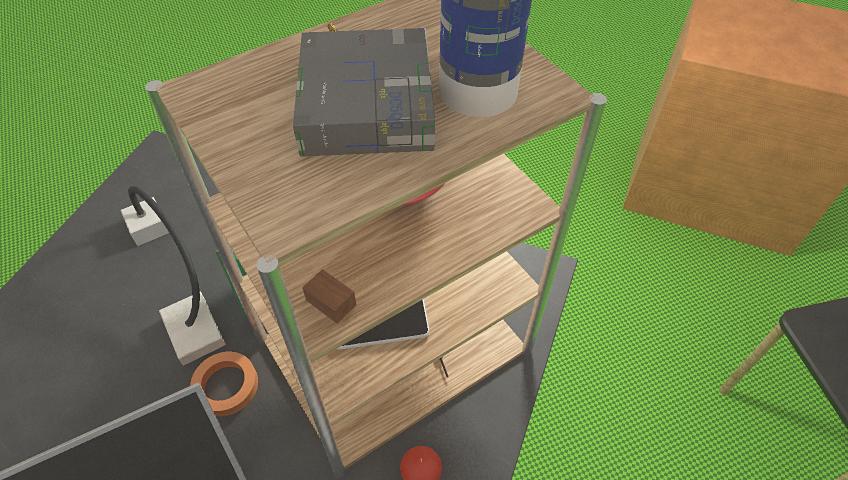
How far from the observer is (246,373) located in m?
1.108

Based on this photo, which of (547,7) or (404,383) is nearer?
(404,383)

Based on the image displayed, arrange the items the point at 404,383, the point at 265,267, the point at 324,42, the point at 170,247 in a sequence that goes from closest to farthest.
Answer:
the point at 265,267 → the point at 324,42 → the point at 404,383 → the point at 170,247

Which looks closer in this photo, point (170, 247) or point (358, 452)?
point (358, 452)

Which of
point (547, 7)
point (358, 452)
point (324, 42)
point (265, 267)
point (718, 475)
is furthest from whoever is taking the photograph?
point (547, 7)

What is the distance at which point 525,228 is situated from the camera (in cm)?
82.4

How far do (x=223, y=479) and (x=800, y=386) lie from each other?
1.869m

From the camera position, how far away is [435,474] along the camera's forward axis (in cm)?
97.7

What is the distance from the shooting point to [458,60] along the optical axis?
620mm

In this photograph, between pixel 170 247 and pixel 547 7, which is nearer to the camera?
pixel 170 247

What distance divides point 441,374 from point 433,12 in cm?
62.7

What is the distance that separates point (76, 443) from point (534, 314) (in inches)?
28.27

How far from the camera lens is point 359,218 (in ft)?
1.913

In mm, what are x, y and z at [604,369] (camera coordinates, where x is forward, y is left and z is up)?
(2066, -600, -431)

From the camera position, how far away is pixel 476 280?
1.009m

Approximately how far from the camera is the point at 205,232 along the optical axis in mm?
1333

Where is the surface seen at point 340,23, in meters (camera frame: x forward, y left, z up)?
(0.772, 0.104, 0.269)

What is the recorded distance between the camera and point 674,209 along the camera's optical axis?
2.386 metres

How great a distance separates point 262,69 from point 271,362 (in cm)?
61.1

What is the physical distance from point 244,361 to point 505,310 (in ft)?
1.602

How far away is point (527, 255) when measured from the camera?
4.251 ft

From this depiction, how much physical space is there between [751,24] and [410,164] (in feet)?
6.152

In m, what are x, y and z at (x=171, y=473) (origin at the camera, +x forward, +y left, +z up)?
(0.952, 0.387, -0.358)
